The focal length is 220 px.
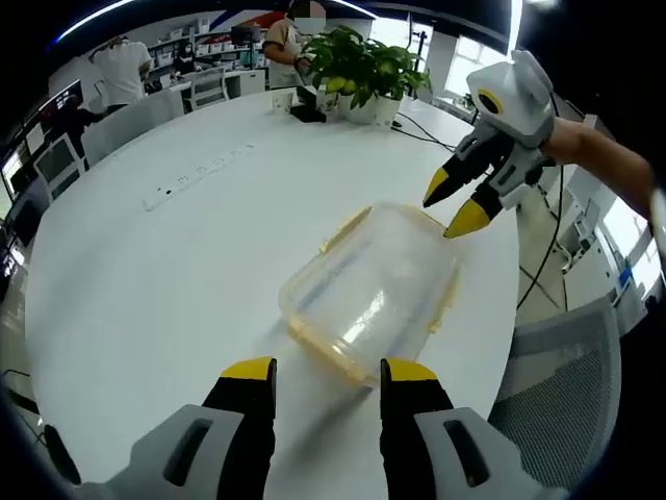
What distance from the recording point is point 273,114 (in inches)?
23.20

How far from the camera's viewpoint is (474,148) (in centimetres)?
17.6

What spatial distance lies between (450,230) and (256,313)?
20.8cm

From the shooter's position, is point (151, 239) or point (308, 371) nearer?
point (308, 371)

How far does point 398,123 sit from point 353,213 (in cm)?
54.6

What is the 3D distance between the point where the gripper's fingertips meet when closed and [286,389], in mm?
87

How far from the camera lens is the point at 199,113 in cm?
62.0

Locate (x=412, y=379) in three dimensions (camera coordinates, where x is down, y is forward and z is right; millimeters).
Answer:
(52, 78, 35)

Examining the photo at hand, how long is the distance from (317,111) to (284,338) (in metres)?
0.671

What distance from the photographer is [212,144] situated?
1.407 feet

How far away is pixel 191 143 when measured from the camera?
434 millimetres

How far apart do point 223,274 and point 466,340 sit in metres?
0.299

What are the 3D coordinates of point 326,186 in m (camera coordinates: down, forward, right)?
(-0.116, 0.351, -0.005)

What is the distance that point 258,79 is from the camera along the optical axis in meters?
2.287

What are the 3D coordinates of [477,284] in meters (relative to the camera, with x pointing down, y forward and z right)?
(0.040, 0.270, 0.217)

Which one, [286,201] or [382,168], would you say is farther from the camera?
[382,168]

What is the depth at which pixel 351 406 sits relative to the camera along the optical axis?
165mm

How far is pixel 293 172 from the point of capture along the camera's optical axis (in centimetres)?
36.9

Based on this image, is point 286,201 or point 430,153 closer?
point 286,201

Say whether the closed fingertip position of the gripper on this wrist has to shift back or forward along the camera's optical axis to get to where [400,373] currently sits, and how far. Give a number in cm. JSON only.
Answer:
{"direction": "back", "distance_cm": 3.8}

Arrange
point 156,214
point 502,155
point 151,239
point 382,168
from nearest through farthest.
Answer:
point 502,155
point 151,239
point 156,214
point 382,168

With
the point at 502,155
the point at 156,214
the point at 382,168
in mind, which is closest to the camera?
the point at 502,155

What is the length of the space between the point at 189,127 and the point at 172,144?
13.3 cm

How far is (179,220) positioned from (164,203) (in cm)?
6.9

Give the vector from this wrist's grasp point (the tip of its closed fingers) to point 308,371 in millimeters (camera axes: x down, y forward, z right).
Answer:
(53, 58, -17)

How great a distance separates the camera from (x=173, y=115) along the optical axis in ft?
1.982

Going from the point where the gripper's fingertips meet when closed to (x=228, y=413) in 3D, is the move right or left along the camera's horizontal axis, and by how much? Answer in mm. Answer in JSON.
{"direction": "left", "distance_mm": 32}
